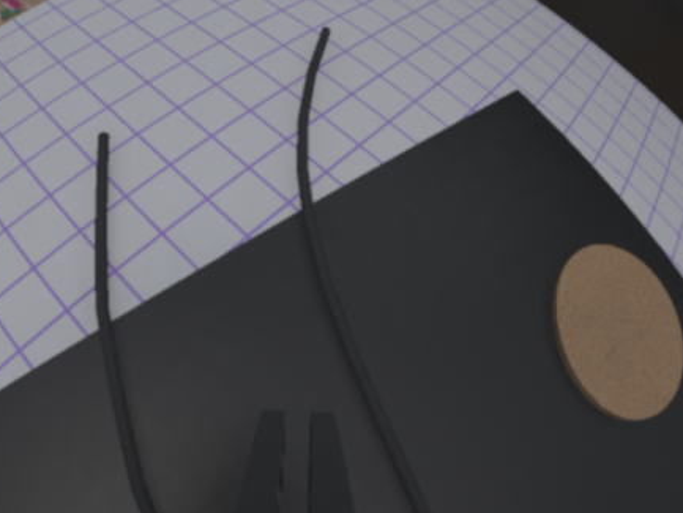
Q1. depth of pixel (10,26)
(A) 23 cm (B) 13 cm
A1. A

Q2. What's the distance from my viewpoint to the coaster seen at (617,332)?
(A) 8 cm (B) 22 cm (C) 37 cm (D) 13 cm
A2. B

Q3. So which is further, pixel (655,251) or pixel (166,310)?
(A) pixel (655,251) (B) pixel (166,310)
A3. A

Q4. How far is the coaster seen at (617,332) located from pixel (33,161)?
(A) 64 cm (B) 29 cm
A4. B

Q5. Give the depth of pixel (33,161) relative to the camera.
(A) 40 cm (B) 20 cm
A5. B

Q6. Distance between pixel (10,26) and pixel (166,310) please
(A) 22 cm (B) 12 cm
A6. A

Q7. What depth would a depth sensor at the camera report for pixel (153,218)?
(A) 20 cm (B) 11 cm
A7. A

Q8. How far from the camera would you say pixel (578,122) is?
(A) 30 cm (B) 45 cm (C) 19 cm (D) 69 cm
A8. A

